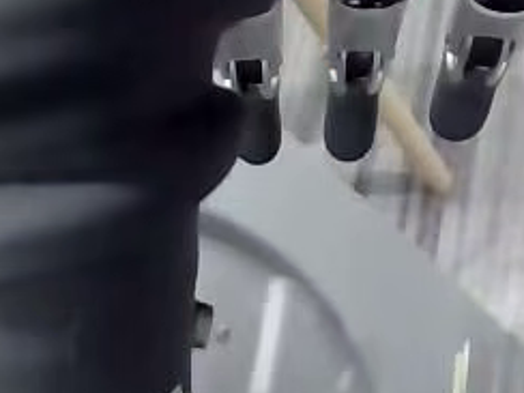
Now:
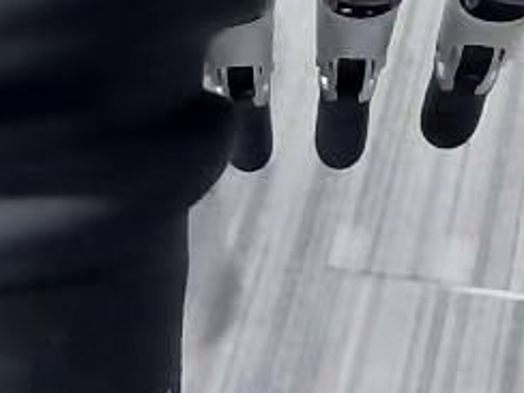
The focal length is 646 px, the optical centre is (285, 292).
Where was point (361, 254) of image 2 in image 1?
out of view
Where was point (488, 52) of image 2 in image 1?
on the gripper
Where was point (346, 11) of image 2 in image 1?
on the gripper
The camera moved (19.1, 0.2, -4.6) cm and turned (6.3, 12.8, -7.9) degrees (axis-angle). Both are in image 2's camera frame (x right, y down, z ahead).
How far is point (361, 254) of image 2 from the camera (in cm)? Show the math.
Same point in image 1: out of view, so can't triangulate
Depth by eye ≈ 67.1 cm
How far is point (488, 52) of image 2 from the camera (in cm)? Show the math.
Same point in image 1: it moves with the camera, so can't triangulate
Depth by eye ≈ 13.2 cm
